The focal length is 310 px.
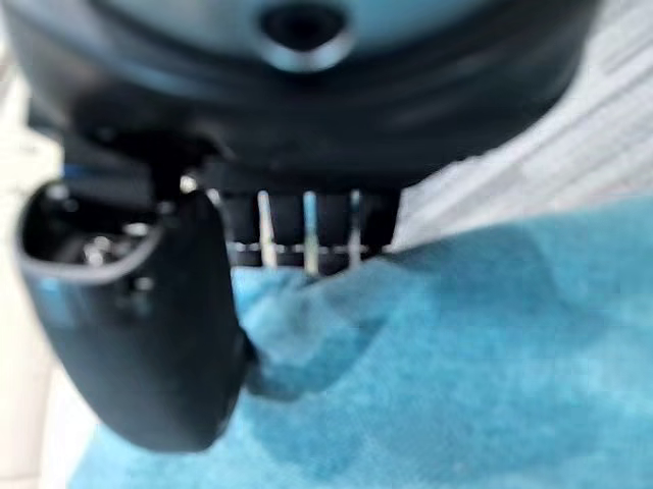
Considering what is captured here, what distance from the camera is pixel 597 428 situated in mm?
94

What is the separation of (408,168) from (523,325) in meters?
0.082

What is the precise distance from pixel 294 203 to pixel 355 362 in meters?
0.064

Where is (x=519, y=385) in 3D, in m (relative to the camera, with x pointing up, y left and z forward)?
(-0.044, -0.065, 0.104)

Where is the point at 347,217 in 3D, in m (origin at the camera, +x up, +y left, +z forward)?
(0.014, -0.008, 0.118)

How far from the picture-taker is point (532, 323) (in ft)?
0.363

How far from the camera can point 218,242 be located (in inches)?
2.90

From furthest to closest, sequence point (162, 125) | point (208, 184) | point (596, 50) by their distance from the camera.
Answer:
point (596, 50), point (208, 184), point (162, 125)

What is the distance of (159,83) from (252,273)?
3.76 inches

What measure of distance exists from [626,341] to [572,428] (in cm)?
3.4

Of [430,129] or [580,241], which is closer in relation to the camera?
[430,129]

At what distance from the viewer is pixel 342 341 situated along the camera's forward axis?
11.8 cm

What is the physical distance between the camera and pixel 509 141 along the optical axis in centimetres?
6.5

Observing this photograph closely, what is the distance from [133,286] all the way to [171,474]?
0.098m

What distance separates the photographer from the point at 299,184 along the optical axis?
0.264ft

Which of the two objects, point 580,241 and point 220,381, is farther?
point 580,241

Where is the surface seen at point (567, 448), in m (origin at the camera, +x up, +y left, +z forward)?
(-0.061, -0.075, 0.095)

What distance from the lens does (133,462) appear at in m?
0.115

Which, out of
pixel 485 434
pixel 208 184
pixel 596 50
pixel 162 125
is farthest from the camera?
pixel 596 50

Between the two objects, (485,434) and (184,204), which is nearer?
(184,204)

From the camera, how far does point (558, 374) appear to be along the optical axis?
0.336 feet

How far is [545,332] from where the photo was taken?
10.8 cm

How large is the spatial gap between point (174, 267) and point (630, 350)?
137mm
